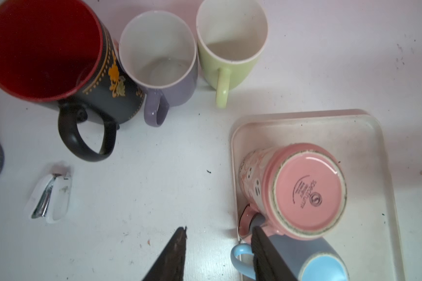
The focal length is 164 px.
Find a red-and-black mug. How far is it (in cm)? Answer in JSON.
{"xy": [43, 51], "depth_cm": 18.6}
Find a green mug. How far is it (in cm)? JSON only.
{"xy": [231, 33], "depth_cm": 22.0}
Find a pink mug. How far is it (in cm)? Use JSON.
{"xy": [308, 190], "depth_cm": 15.7}
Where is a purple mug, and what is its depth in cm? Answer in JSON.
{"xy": [158, 51], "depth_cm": 24.0}
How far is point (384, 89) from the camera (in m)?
0.305
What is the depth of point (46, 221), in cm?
23.7
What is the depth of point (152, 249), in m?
0.247
